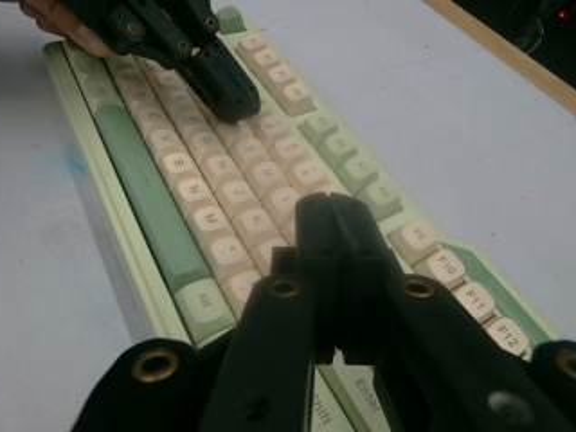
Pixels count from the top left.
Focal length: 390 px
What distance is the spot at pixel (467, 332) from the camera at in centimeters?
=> 6.1 cm, roughly.
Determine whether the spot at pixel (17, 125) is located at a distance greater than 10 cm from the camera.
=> Yes
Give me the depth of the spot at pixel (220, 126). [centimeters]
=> The spot at pixel (220, 126) sits about 21.8 cm away.
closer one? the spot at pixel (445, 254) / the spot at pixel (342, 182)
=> The spot at pixel (445, 254) is closer.
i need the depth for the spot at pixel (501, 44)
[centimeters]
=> Somewhere near 46.4 cm.
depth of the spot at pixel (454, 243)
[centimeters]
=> 19.7 cm from the camera.
